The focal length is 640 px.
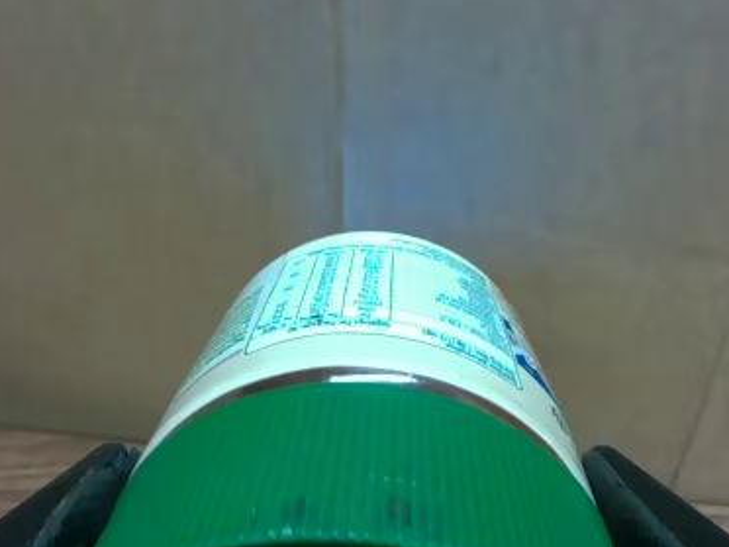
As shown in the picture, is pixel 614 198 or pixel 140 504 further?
pixel 614 198

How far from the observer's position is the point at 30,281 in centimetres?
27.2

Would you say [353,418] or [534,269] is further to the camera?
[534,269]

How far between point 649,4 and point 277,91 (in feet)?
0.370

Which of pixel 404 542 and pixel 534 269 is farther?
pixel 534 269

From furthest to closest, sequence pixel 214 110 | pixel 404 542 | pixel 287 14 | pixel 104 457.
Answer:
pixel 214 110, pixel 287 14, pixel 104 457, pixel 404 542

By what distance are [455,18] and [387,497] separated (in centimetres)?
15.1

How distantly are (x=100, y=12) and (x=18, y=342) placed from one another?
169 millimetres

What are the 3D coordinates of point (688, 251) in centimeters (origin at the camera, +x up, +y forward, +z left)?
(0.7, 21.4, -10.9)

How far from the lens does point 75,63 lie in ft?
0.689

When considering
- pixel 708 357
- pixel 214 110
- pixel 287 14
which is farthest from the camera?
pixel 708 357

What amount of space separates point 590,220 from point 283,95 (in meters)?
0.110

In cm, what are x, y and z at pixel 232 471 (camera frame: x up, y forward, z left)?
(-2.3, 7.5, 1.5)

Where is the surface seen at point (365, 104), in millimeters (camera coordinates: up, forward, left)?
(54, 202, 0)

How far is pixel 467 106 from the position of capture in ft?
0.645

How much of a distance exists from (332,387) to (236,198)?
0.156 metres

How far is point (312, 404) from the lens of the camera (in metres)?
0.083

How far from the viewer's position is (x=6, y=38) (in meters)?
0.209

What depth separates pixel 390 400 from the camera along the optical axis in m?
0.083

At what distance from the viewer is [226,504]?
7.1 centimetres

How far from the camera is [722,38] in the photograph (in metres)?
0.173

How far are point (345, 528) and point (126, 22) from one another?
0.186 m

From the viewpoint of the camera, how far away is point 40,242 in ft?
0.848
